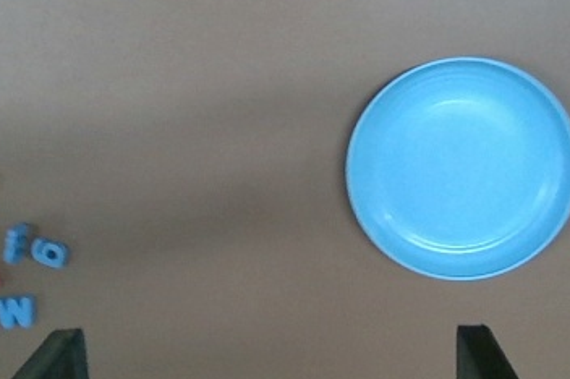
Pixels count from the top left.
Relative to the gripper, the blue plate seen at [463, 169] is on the right.
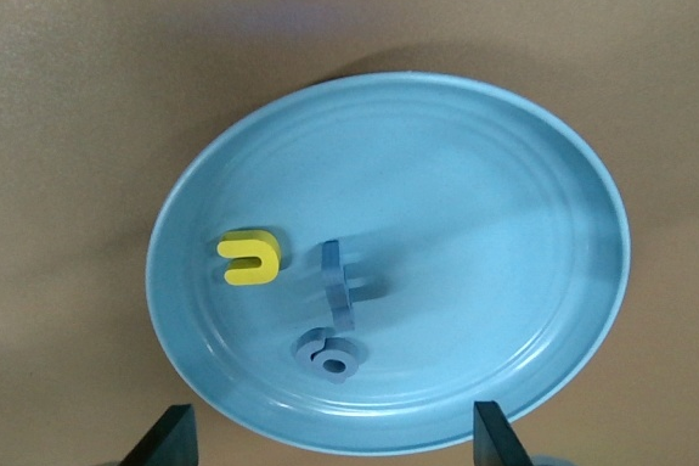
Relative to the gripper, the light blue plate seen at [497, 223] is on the right.
